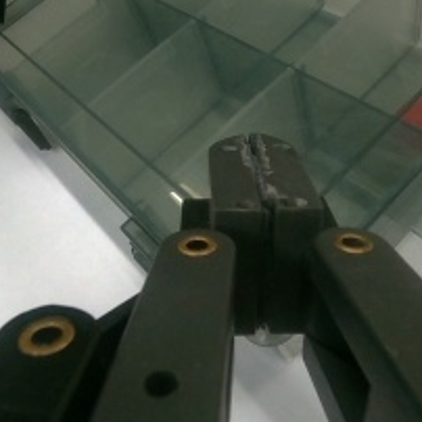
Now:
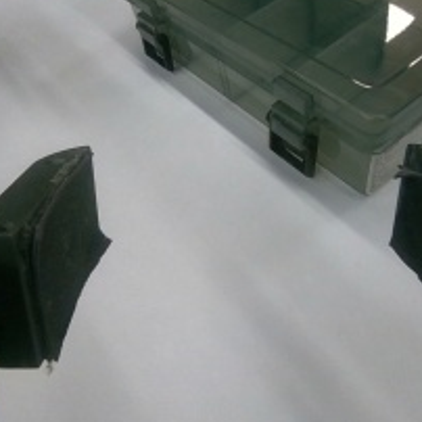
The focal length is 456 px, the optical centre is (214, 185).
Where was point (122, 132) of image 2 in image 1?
out of view
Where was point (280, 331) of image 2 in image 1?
out of view
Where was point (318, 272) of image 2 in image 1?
out of view
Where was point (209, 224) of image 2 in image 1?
hidden
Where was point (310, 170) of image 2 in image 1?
hidden
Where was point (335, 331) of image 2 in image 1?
out of view
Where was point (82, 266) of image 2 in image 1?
on the gripper
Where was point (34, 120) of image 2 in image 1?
out of view
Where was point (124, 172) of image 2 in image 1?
out of view
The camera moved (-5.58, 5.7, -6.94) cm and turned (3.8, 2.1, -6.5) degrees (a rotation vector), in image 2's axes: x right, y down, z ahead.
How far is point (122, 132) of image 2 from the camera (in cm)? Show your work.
Match in image 1: out of view, so can't triangulate
Depth by eye ≈ 25.4 cm
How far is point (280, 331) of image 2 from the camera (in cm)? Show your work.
Match in image 1: out of view, so can't triangulate
Depth by eye ≈ 17.1 cm
